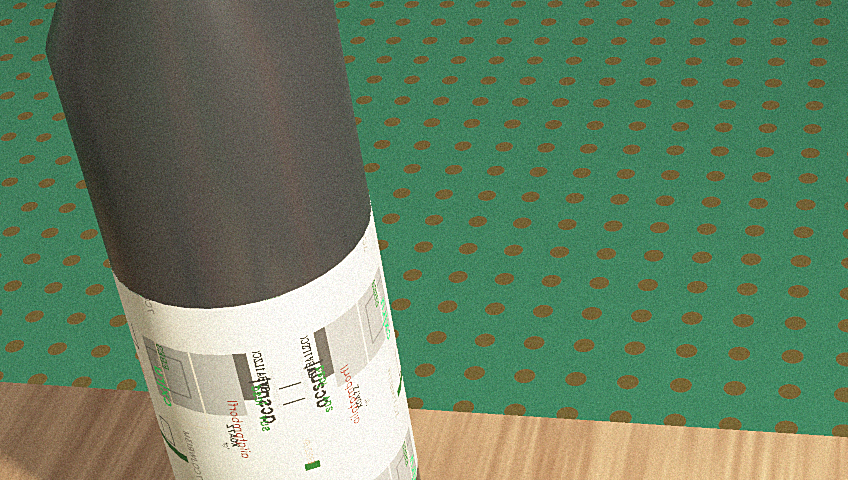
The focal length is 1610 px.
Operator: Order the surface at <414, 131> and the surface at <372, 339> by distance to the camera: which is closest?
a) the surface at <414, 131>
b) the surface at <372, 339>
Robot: b) the surface at <372, 339>
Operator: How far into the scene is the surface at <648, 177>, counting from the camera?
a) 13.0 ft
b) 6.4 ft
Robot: b) 6.4 ft
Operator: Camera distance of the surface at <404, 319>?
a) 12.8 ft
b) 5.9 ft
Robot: b) 5.9 ft
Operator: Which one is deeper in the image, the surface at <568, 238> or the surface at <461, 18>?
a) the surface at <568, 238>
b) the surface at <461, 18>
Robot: b) the surface at <461, 18>
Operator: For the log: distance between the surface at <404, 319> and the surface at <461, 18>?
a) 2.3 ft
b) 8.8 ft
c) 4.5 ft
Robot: a) 2.3 ft
